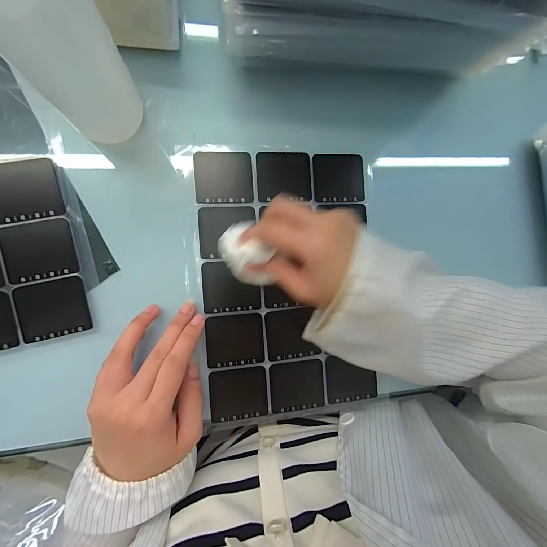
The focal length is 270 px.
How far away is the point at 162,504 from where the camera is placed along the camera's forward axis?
0.717ft

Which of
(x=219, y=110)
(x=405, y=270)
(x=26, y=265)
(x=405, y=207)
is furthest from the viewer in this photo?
(x=405, y=207)

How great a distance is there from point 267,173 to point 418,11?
0.559 ft

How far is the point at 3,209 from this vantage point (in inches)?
9.11

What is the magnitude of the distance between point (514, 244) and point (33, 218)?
518 millimetres

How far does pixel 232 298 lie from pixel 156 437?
0.127 meters

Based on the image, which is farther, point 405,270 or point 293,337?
point 293,337

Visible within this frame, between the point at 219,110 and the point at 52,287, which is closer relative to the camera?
the point at 52,287

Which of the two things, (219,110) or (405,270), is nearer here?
(405,270)

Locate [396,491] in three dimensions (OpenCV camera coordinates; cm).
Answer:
(9.9, 17.5, 21.7)

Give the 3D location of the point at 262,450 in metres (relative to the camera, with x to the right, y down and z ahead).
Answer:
(-0.012, 0.182, 0.276)

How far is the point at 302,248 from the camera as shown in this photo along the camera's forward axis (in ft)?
0.694

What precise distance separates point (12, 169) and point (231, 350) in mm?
247

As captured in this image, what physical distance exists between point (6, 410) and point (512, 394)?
0.451 meters

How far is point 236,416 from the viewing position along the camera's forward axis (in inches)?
10.37

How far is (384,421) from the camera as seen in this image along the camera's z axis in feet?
0.939

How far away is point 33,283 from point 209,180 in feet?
0.591

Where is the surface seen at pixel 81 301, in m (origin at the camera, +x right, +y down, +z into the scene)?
(-0.171, 0.025, 0.240)

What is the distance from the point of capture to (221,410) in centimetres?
26.2

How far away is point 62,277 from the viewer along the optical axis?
24.0 centimetres

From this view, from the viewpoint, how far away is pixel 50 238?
9.34 inches

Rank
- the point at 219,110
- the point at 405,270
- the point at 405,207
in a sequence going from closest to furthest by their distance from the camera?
the point at 405,270 < the point at 219,110 < the point at 405,207

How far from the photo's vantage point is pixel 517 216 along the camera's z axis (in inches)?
13.04
